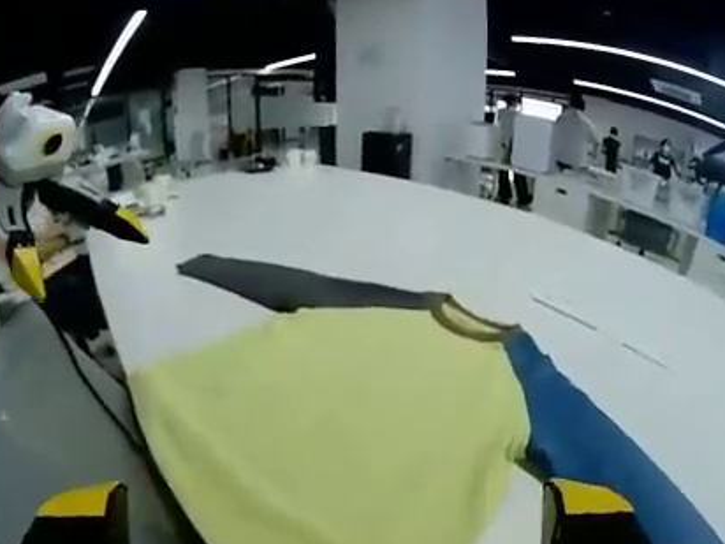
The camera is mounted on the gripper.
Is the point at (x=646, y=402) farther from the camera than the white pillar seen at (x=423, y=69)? No.
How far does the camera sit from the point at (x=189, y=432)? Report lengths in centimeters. 29.6 centimeters.
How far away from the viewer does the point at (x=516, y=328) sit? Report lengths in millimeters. 478 millimeters.
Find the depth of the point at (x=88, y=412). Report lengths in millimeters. 295 millimeters.
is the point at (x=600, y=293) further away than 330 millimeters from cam Yes.
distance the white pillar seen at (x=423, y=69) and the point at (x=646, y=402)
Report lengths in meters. 2.962 meters.
